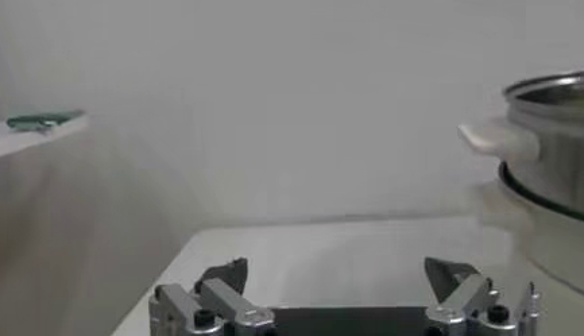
Operator: Based on this photo, what's the distance between point [12, 87] and point [525, 199]? Answer in cm. Round it. Answer in a sentence.
Robot: Between point [12, 87] and point [525, 199], the distance is 75 centimetres.
Operator: I want to know how far point [580, 267] is from point [224, 168]. Answer in cm. Round it. Answer in a sentence.
Robot: The 3D distance between point [580, 267] and point [224, 168] comes to 52 centimetres.
Operator: How far away does point [320, 221] sit from the point where this was shot? Answer in cm. Round it. Answer in a sentence.
Robot: The image puts point [320, 221] at a depth of 71 centimetres.
Operator: closer one? point [12, 87] / point [580, 267]
Answer in a sentence.
Robot: Comparing how far point [12, 87] and point [580, 267] are from the camera, the nearer is point [580, 267].
Operator: Point [320, 221] from point [371, 88], distance? Answer in cm. Round it. Answer in a sentence.
Robot: The real-world distance between point [320, 221] and point [371, 88] is approximately 22 centimetres.
Operator: camera to point [224, 168] distance pls
Answer in cm. Round it. Answer in a sentence.
Robot: Point [224, 168] lies at roughly 71 centimetres from the camera.
Operator: In terms of distance from the camera, by what margin does point [390, 132] exceed point [525, 199]? Answer in cm. Round it. Answer in a sentence.
Robot: From the camera, point [390, 132] is more distant than point [525, 199] by 34 centimetres.
Operator: Please tell me the depth of point [371, 88] as seen from the camera. Answer in cm. Round it. Answer in a sentence.
Robot: In camera coordinates, point [371, 88] has a depth of 64 centimetres.
